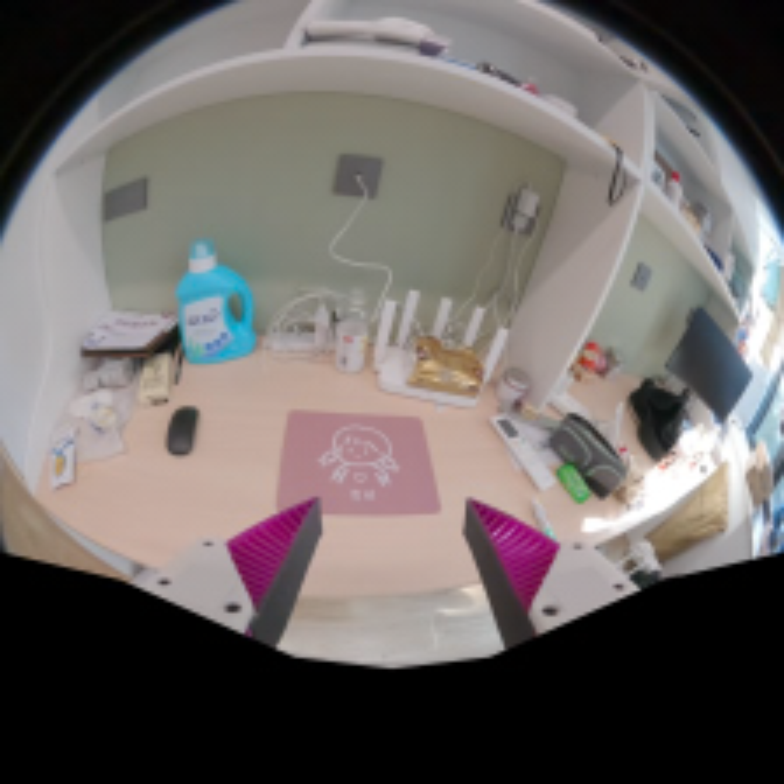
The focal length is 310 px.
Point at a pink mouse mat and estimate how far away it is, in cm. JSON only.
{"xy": [358, 460], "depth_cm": 51.3}
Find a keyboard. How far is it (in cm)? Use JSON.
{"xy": [568, 404], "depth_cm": 72.9}
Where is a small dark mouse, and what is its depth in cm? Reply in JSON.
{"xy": [183, 432], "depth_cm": 44.4}
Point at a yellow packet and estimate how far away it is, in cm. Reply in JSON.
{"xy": [449, 362], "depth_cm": 62.2}
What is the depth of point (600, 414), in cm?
76.9
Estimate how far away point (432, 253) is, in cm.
64.5
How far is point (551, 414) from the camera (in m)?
0.71
